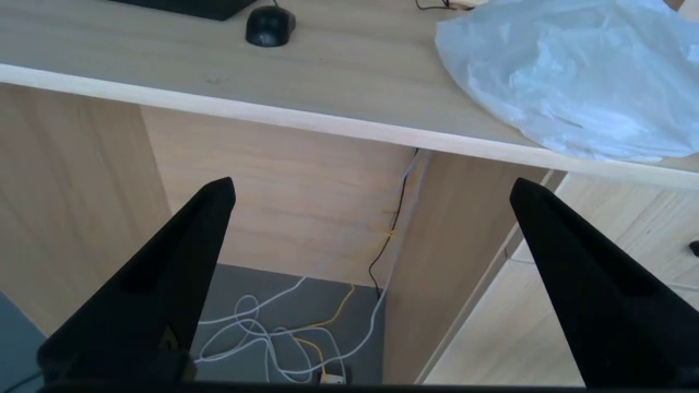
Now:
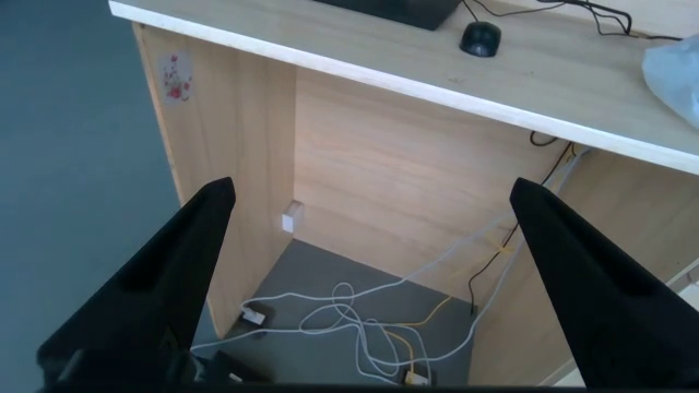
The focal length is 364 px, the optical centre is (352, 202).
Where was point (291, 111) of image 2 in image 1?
[135, 124]
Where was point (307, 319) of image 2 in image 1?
[208, 345]
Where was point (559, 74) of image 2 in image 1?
[349, 58]
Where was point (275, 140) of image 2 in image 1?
[120, 159]
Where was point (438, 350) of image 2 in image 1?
[350, 345]
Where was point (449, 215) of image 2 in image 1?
[335, 208]
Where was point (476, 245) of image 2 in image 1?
[368, 232]
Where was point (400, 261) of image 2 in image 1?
[301, 261]
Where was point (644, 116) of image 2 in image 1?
[421, 95]
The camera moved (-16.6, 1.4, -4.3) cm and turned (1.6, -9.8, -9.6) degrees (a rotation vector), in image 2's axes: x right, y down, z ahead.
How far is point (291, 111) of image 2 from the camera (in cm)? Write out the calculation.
Match in image 1: (135, 124)
Lens distortion: small
Without the rotation = (135, 124) rotated by (-1.6, 9.8, 9.6) degrees = (226, 113)
Parallax in x = 226 - 291 = -65 px
Pixels from centre = 226 - 352 = -126 px
Depth = (focal length · move right - pixels from centre · move ahead) / parallax = (364 · (-16.6) - (-126) · (-4.3)) / (-65) = (-6042.4 - 541.8) / (-65) = -6584.2 / (-65) = 101.3 cm
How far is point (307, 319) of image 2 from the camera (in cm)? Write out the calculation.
Match in image 1: (208, 345)
Lens distortion: small
Without the rotation = (208, 345) rotated by (-1.6, 9.8, 9.6) degrees = (254, 329)
Parallax in x = 254 - 307 = -53 px
Pixels from centre = 254 - 352 = -98 px
Depth = (focal length · move right - pixels from centre · move ahead) / parallax = (364 · (-16.6) - (-98) · (-4.3)) / (-53) = (-6042.4 - 421.4) / (-53) = -6463.8 / (-53) = 122.0 cm
